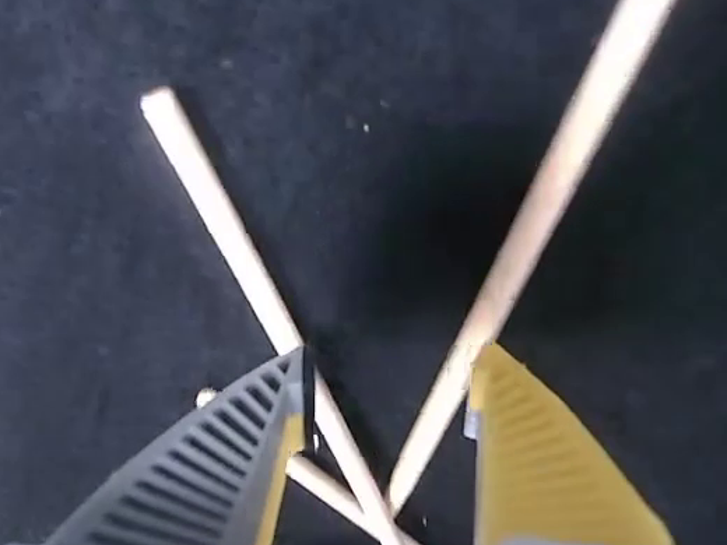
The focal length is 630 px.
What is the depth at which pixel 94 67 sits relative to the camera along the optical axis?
10.5 cm

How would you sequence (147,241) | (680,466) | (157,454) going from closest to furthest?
(157,454), (147,241), (680,466)

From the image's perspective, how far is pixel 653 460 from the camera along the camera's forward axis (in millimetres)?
159

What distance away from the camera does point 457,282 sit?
129mm

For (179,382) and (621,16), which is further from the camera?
(179,382)

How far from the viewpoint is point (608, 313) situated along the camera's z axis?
133 millimetres

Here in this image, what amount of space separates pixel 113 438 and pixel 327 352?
62mm

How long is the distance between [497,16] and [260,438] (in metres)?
0.076

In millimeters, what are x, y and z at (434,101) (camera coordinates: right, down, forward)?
(12, -29, 107)

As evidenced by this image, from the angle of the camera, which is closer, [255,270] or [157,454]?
[157,454]

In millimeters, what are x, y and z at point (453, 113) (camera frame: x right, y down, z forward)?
(15, -27, 109)

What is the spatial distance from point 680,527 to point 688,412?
45 mm

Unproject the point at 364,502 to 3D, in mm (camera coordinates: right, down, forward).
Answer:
(0, 61, 170)

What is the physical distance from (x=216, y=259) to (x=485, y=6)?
0.222ft

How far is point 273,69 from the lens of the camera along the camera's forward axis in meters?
0.105

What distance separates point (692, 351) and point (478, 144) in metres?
0.068

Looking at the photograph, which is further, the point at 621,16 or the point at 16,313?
the point at 16,313

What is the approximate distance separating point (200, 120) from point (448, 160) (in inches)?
1.73

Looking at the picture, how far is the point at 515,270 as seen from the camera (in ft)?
0.416

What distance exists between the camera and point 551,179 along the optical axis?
0.115 metres

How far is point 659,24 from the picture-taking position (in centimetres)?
10.0

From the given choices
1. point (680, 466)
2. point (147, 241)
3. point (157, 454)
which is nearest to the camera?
point (157, 454)

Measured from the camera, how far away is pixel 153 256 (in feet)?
0.415
